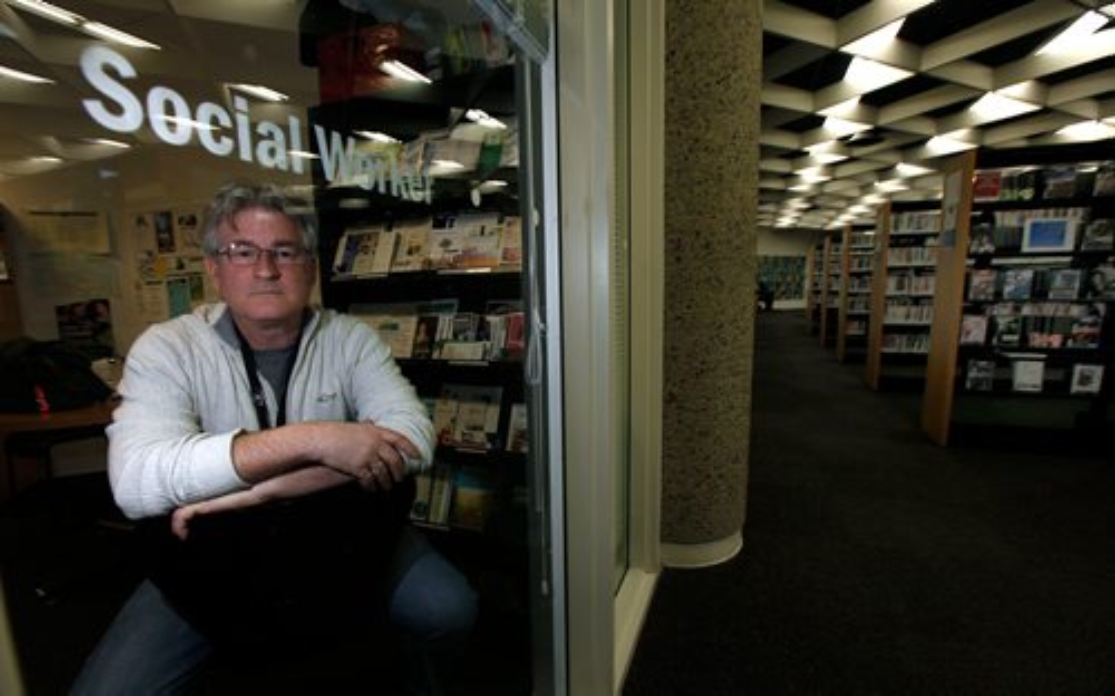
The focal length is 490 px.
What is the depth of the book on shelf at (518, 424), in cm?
199.7
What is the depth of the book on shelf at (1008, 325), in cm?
368.4
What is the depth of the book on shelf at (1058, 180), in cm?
353.3
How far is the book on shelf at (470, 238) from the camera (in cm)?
183.8
